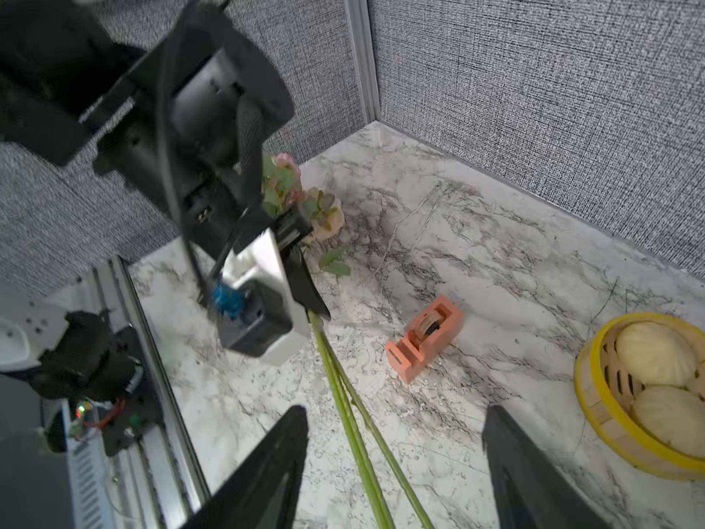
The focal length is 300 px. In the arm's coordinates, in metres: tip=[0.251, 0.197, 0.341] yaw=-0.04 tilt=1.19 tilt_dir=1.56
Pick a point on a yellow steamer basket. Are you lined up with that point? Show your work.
Yellow steamer basket: at (580, 380)
Spot straight below the gripper: (417, 506)
Gap right in the image ≈ 0.219 m
Gap up in the image ≈ 0.124 m
Image right, in the arm's axes = (cos(yaw), sin(yaw)) = (cos(-0.04), sin(-0.04)) = (0.999, -0.040)
Image up, in the arm's axes = (-sin(yaw), cos(yaw)) = (0.040, 0.999)
Move = gap right × image right + gap up × image up = 0.219 × (0.999, -0.040) + 0.124 × (0.040, 0.999) = (0.224, 0.115) m
New position = tip + move = (0.251, 0.197) + (0.224, 0.115) = (0.475, 0.312) m
Length of the move = √(0.224² + 0.115²) = 0.252 m
Lined up (within 0.02 m)? 0.252 ≥ 0.02, so no
